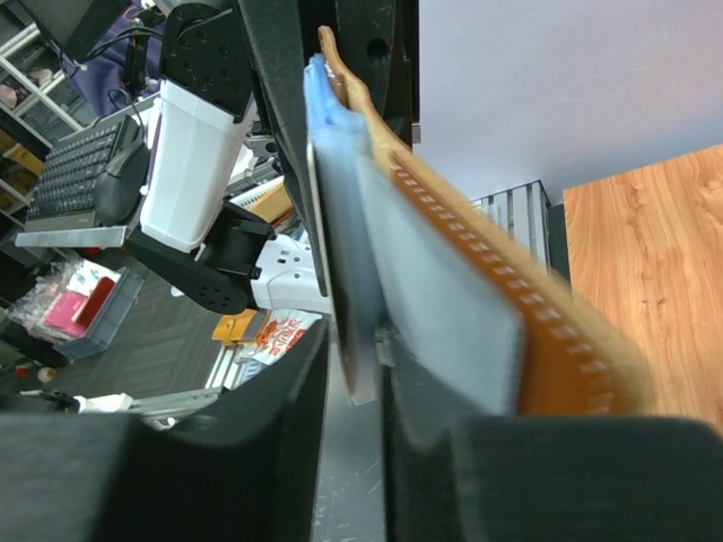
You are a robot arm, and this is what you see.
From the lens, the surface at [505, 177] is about 71.6 centimeters away.
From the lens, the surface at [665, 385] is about 44.0 centimeters away.
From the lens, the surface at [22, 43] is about 353.9 centimeters away.
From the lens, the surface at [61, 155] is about 73.3 centimeters away.
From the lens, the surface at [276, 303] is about 47.6 centimeters away.
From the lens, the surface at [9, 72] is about 348.7 centimeters away.
